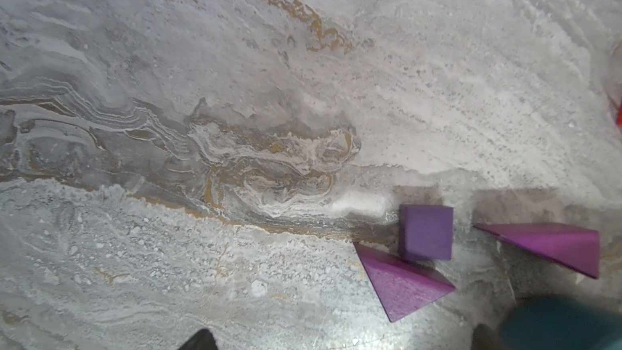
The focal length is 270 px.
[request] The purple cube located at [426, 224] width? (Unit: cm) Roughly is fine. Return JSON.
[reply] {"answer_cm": 3}
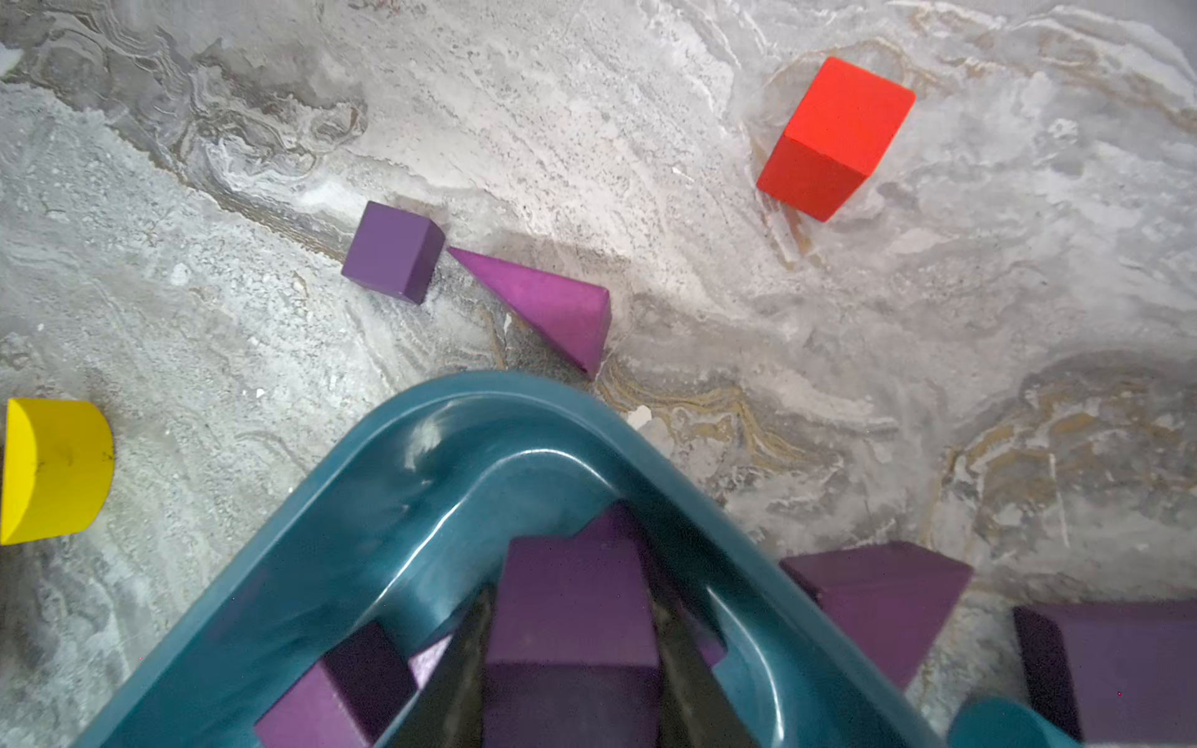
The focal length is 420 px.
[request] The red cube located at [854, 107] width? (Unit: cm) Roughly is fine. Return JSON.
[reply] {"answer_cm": 3}
